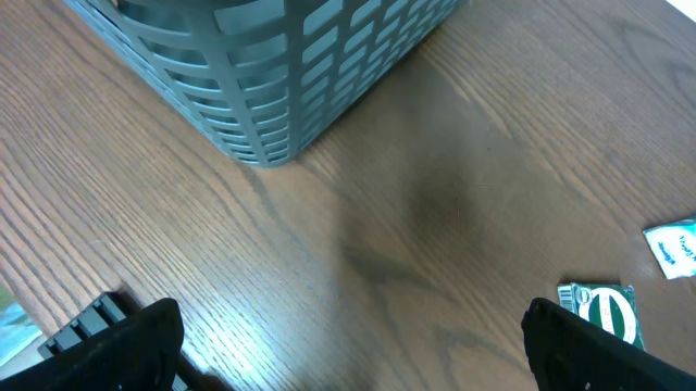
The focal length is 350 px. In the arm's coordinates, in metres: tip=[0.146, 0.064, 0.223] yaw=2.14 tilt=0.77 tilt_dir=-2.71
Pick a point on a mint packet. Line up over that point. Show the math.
Mint packet: pixel (670, 238)
Where the gripper would land: (314, 311)
Error right in the image ≈ 0.359 m
Error up in the image ≈ 0.074 m
Image right, in the arm's axes = (cos(yaw), sin(yaw)) = (cos(2.14), sin(2.14)) = (-0.539, 0.842)
Image up, in the arm's axes = (-sin(yaw), cos(yaw)) = (-0.842, -0.539)
Move = error right × image right + error up × image up = 0.359 × (-0.539, 0.842) + 0.074 × (-0.842, -0.539) = (-0.256, 0.262) m
Target = tip + move = (0.146, 0.064) + (-0.256, 0.262) = (-0.110, 0.326) m
Distance to move = √((-0.256)² + 0.262²) = 0.366 m
Lined up before the move (within 0.02 m)? 0.366 ≥ 0.02, so no
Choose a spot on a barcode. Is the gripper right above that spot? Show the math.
Barcode: pixel (563, 289)
Where the gripper would land: (314, 311)
Error right in the image ≈ 0.239 m
Error up in the image ≈ 0.023 m
Image right, in the arm's axes = (cos(yaw), sin(yaw)) = (cos(2.14), sin(2.14)) = (-0.539, 0.842)
Image up, in the arm's axes = (-sin(yaw), cos(yaw)) = (-0.842, -0.539)
Move = error right × image right + error up × image up = 0.239 × (-0.539, 0.842) + 0.023 × (-0.842, -0.539) = (-0.148, 0.189) m
Target = tip + move = (0.146, 0.064) + (-0.148, 0.189) = (-0.002, 0.253) m
Distance to move = √((-0.148)² + 0.189²) = 0.240 m
Lined up (within 0.02 m)? 0.240 ≥ 0.02, so no
